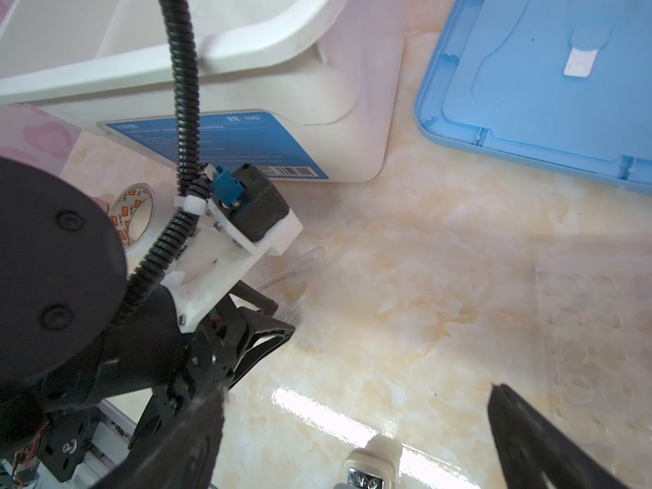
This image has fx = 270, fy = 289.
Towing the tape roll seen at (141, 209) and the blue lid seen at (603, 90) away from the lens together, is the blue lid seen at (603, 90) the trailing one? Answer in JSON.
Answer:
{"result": "yes"}
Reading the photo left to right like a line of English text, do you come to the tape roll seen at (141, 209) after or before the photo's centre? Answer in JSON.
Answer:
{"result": "before"}
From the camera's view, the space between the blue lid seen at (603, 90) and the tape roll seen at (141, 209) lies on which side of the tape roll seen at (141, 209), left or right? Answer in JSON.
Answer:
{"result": "right"}
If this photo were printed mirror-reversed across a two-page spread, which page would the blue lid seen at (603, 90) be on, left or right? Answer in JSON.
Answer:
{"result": "left"}
